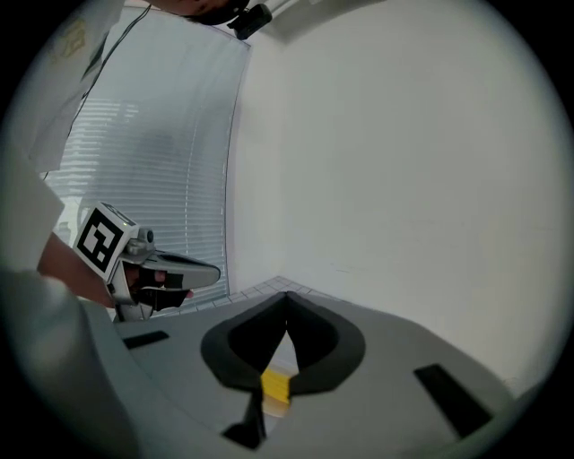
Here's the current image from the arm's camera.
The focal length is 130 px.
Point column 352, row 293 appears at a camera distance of 467 millimetres.
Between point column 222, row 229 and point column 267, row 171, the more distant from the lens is point column 267, row 171.
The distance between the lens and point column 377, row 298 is 399 millimetres.
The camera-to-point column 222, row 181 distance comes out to 524 millimetres.
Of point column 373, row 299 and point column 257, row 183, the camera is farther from point column 257, row 183.
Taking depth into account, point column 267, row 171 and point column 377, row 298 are 744 millimetres apart.
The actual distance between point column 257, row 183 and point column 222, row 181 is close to 170 millimetres.
